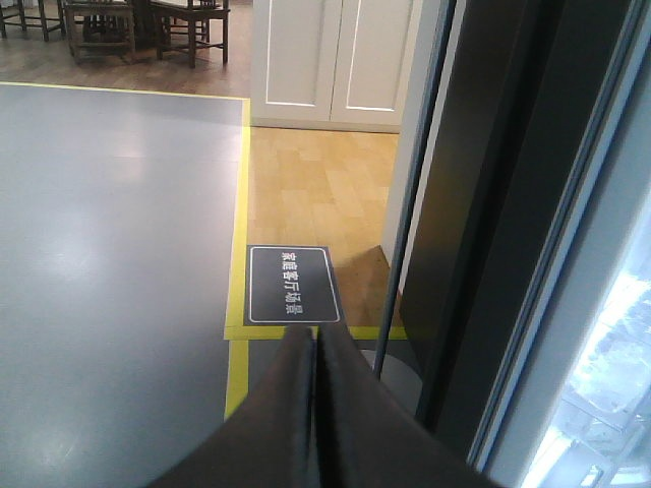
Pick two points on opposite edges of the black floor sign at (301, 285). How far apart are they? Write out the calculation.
Physical span ≈ 30.4 cm
Opposite edges: (246, 285), (335, 285)
Span in pixels = 335 − 246 = 89 px
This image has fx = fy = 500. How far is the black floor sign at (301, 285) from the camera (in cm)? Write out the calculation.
Depth = focal length × physical span / span in pixels = 500 × 30.4 / 89 = 170.8 cm
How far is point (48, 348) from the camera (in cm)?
140.7
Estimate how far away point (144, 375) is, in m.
1.341
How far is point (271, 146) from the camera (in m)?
2.868
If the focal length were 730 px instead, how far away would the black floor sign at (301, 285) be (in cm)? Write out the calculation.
Depth = focal length × physical span / span in pixels = 730 × 30.4 / 89 = 249.3 cm
